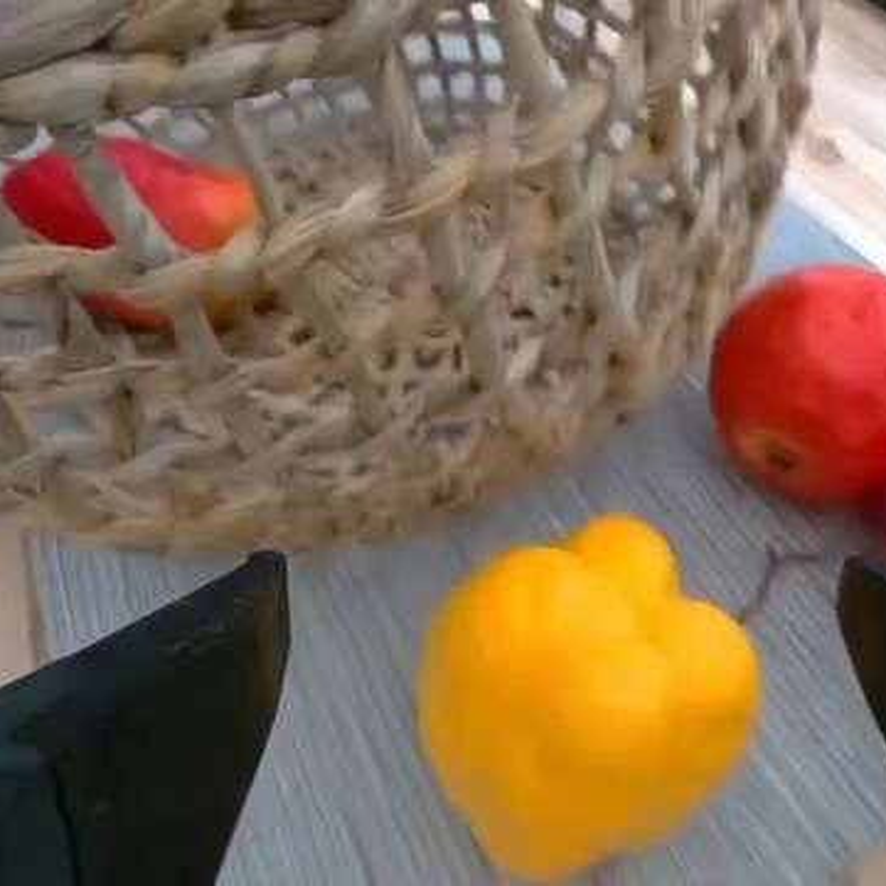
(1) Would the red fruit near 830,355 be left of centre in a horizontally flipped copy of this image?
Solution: yes
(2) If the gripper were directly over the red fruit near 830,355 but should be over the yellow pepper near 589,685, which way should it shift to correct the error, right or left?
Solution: left
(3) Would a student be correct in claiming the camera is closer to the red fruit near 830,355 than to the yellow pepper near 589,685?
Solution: no
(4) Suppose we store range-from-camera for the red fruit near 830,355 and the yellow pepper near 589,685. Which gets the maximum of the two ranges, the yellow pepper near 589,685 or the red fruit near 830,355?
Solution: the red fruit
